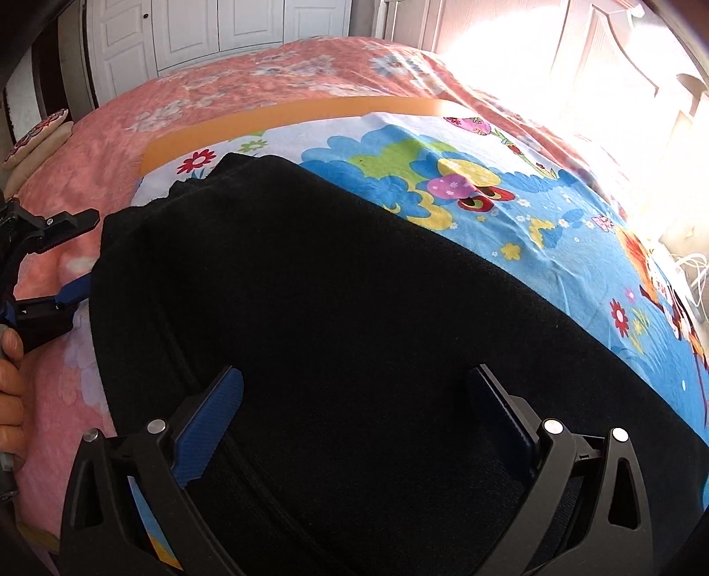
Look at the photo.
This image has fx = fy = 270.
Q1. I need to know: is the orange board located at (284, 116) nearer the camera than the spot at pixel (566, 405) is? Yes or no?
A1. no

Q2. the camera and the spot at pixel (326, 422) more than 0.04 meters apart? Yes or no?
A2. yes

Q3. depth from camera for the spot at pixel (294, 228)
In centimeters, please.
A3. about 13.5 centimeters

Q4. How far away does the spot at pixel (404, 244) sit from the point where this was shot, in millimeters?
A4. about 133 millimeters

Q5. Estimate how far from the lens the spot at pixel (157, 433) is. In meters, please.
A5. about 0.055 meters

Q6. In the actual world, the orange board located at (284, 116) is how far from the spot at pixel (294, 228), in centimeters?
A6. about 26.2 centimeters

